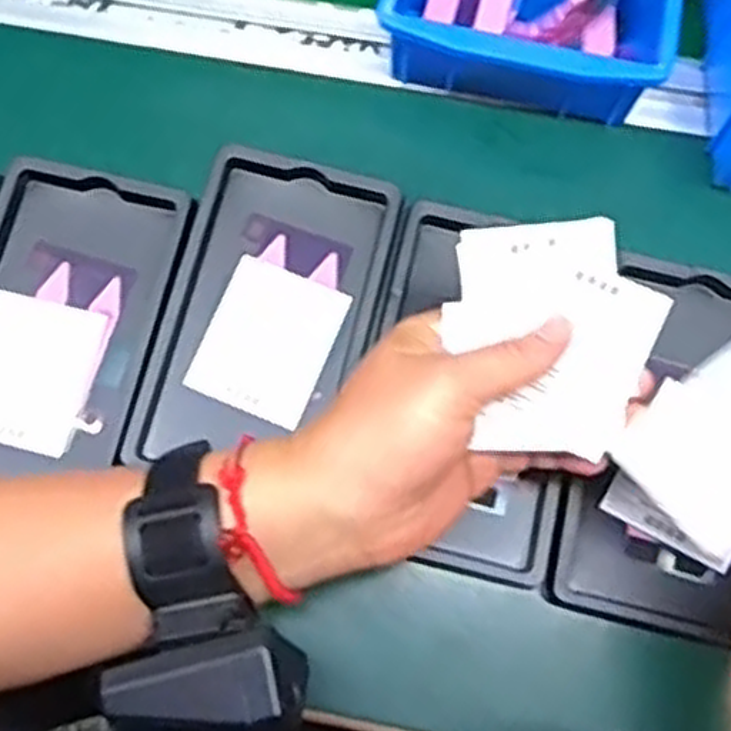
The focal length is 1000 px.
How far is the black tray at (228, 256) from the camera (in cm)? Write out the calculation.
Endpoints: (246, 147), (144, 462)
Real size ~ 15.5 cm
Apparent size = sqrt((246 - 144)**2 + (462 - 147)**2) = 331 px
Distance from the camera = focal length * real size / apparent size = 1000 * 15.5 / 331 = 46.8 cm
